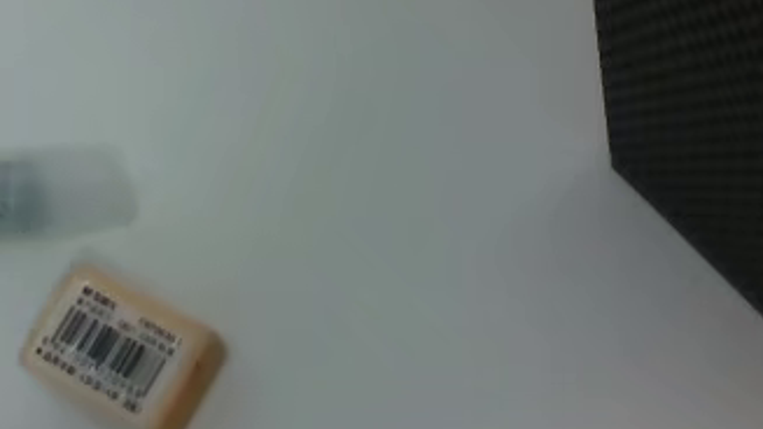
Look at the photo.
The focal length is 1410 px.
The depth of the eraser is 25.6 centimetres.
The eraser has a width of 2.3 centimetres.
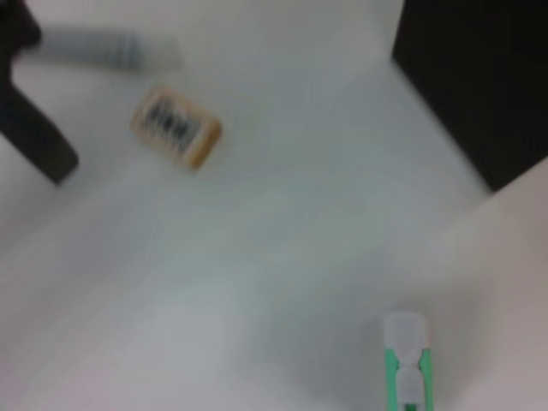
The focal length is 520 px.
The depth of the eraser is 21.4 centimetres.
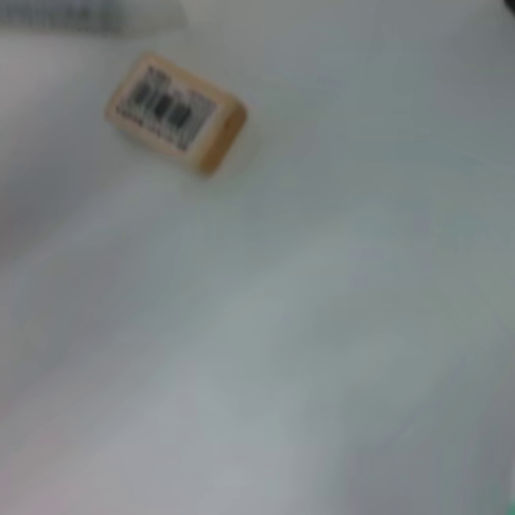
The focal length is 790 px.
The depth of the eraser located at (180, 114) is 21.3 centimetres.
